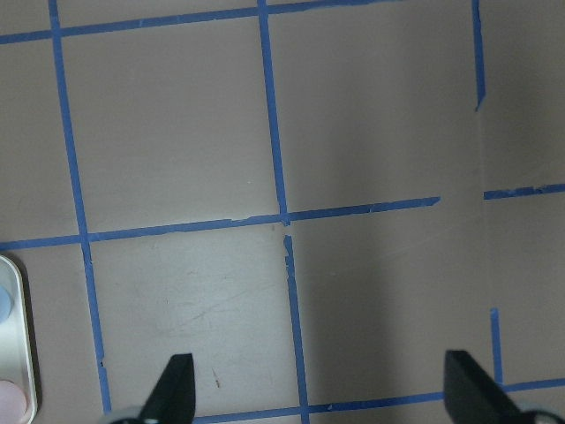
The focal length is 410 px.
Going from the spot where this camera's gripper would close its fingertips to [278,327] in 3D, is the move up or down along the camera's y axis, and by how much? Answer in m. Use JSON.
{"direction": "down", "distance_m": 0.082}

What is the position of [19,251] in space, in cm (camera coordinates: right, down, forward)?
(-31.9, 4.8, 48.7)

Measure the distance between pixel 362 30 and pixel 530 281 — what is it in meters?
0.361

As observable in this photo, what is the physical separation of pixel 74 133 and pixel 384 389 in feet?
1.584

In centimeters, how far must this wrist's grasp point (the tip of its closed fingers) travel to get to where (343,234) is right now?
33.4

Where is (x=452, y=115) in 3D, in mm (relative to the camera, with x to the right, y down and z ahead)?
(195, -113, 479)

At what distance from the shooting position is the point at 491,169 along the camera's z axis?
0.484 m

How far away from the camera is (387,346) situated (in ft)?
1.636

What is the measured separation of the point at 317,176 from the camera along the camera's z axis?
483 millimetres

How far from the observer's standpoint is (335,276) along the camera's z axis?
49.2cm

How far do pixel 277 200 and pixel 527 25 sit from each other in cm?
35.5

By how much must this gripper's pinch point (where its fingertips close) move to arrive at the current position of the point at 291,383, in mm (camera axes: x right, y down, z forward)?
(-5, 153, 341)

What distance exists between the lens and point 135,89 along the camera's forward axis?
18.66 inches

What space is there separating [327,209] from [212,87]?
0.197 m

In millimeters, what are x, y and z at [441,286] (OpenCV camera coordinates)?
(188, 91, 494)

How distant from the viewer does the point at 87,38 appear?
46.9 cm

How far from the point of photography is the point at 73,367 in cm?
49.8

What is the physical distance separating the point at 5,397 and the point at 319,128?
1.625 ft

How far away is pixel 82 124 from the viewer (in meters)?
0.477

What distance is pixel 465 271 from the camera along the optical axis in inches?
19.39

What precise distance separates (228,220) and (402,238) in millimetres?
209

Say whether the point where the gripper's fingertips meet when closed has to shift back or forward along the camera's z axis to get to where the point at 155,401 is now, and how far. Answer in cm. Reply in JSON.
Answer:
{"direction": "back", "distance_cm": 4.6}
